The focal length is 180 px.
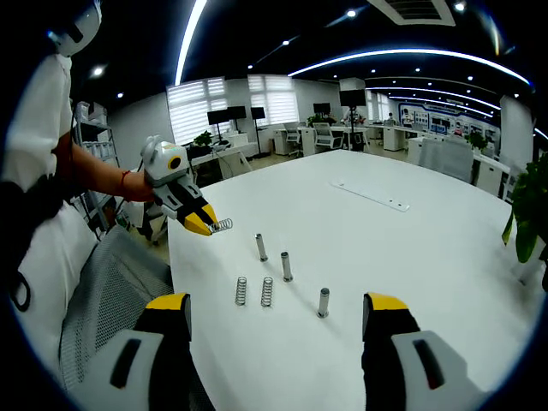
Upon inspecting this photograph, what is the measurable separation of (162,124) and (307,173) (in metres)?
4.457

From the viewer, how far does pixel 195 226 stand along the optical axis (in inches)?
10.52

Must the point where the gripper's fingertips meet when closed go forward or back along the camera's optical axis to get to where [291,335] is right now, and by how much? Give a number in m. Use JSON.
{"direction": "forward", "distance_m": 0.078}

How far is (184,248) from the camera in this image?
1.345 feet

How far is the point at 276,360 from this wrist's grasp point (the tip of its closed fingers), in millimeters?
135

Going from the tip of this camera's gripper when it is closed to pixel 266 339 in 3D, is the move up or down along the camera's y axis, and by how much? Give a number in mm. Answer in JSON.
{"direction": "down", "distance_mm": 112}

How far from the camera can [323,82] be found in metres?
5.311

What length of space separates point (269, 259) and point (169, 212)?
207 mm

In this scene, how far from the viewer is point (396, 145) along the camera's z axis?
4.439 m

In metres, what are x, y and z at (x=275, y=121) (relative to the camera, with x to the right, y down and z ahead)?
(-0.084, -2.784, 5.029)

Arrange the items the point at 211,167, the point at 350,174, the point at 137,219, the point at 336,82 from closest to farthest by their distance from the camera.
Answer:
the point at 350,174
the point at 137,219
the point at 211,167
the point at 336,82

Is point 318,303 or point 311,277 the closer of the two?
point 318,303

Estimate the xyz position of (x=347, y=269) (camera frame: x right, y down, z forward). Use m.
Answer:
(0.124, 0.103, 0.296)

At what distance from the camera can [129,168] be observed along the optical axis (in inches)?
128.90

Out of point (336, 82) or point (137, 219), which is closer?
point (137, 219)

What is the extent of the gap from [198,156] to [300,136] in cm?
292.0

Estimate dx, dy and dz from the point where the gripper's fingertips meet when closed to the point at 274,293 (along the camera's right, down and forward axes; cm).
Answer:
(-1.0, 7.1, 14.9)

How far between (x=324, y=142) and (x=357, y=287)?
150.85 inches

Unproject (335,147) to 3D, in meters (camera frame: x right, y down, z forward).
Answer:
(1.232, -1.386, 3.574)

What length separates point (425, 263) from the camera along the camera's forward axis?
255 millimetres

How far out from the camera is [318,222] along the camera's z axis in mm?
443

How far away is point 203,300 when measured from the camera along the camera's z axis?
26.7 centimetres

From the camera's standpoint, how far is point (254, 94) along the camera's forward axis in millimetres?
4411

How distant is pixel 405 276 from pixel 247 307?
0.275m

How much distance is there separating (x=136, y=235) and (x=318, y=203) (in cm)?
276.3

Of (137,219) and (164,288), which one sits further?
(137,219)

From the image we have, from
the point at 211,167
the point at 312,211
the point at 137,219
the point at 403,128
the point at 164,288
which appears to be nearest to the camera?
the point at 164,288
